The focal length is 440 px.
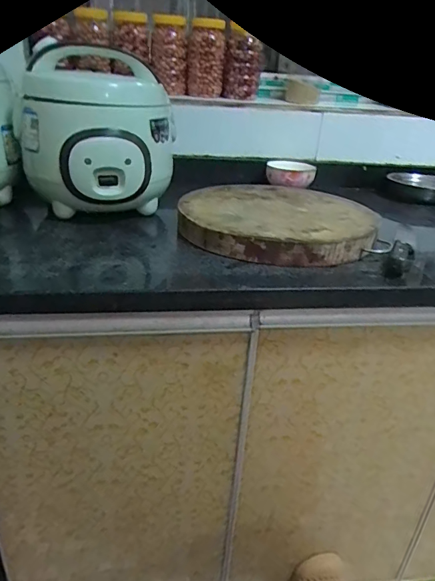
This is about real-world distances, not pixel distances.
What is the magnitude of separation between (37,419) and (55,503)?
0.190 m

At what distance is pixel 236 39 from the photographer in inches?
35.20

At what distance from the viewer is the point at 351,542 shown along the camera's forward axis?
90.9 cm

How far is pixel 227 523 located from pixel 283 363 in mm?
365

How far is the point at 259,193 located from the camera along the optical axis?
2.687ft

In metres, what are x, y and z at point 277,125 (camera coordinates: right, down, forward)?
(0.135, -0.369, 0.976)

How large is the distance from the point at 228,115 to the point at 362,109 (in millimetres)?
333

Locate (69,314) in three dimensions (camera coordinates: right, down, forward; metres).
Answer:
(-0.185, 0.030, 0.545)

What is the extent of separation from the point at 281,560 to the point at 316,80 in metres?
1.050

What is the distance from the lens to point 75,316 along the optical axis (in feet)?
1.802

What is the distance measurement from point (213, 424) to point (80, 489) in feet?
0.809

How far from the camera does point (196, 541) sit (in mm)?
820

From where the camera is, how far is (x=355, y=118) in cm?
101.0

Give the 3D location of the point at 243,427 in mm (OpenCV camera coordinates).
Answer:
(41, 218, 699)

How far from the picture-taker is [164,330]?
0.586 metres

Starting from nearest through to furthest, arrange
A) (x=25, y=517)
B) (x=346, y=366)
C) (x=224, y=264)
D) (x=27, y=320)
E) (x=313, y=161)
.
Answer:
(x=27, y=320)
(x=224, y=264)
(x=346, y=366)
(x=25, y=517)
(x=313, y=161)

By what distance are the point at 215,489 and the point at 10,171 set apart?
62.8cm

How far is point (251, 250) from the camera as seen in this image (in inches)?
24.16

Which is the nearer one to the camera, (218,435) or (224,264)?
(224,264)

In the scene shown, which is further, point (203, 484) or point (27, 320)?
point (203, 484)

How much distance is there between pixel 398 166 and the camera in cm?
101.8

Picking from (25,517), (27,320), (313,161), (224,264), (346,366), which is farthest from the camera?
(313,161)

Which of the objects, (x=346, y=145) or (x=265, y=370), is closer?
(x=265, y=370)
